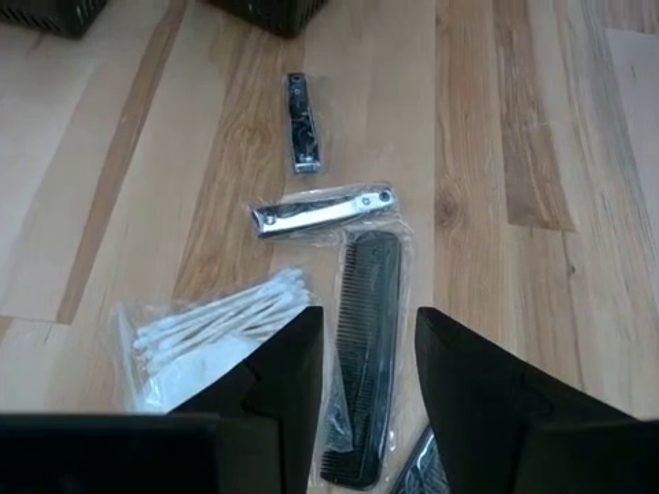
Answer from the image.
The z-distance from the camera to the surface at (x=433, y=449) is 20.3 centimetres.
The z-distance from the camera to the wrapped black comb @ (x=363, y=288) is 23.4 centimetres.
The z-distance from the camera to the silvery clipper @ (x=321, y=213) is 24.4 centimetres.
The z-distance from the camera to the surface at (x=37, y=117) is 26.4 centimetres.
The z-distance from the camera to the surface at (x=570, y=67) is 31.7 centimetres.
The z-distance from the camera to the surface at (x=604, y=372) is 22.5 centimetres.
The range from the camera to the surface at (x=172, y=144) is 26.3 centimetres.
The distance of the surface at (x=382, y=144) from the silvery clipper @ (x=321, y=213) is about 6.5 centimetres.
